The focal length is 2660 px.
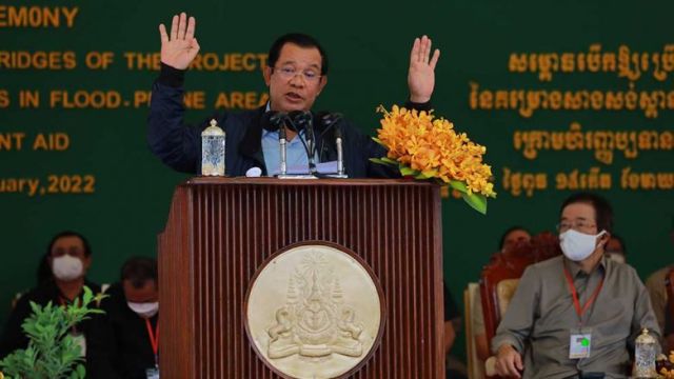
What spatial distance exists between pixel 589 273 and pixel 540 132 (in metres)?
4.55

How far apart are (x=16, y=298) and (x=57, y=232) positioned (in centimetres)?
61

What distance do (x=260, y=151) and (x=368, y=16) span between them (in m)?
7.94

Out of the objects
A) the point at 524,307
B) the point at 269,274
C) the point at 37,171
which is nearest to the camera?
the point at 269,274

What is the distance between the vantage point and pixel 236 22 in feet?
51.5

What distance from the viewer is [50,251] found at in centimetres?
1461

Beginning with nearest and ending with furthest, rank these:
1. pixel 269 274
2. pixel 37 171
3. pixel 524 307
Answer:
pixel 269 274, pixel 524 307, pixel 37 171

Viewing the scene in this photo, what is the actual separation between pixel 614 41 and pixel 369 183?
9.55 metres

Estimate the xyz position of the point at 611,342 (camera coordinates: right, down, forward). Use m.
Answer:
(1.16, 0.65, 11.24)

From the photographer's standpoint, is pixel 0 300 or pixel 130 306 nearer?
pixel 130 306

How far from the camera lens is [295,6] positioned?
1586 centimetres

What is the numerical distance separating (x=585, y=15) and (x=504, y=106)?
782 millimetres

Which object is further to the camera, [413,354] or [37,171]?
[37,171]

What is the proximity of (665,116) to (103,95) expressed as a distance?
343 centimetres

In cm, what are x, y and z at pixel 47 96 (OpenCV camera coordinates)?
(-167, -54, 1539)

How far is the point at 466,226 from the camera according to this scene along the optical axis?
52.8 ft

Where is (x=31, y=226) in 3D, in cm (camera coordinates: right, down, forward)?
(-177, 22, 1536)

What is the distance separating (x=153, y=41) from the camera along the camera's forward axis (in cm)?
1553

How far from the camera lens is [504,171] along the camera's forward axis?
633 inches

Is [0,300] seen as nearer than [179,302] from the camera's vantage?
No

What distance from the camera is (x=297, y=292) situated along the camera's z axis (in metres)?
6.72

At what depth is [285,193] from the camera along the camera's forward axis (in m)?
6.82

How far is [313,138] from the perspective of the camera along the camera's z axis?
24.4 ft
